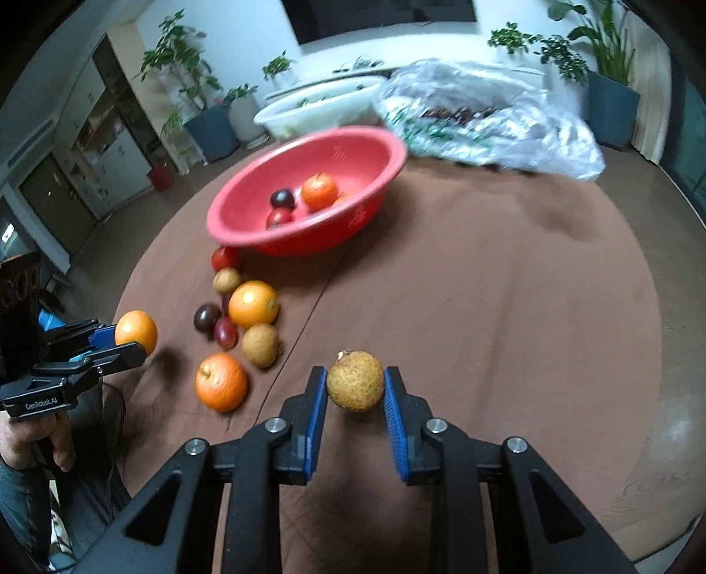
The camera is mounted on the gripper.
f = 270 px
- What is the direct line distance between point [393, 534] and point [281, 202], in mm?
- 299 millimeters
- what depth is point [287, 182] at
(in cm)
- 29.0 centimeters
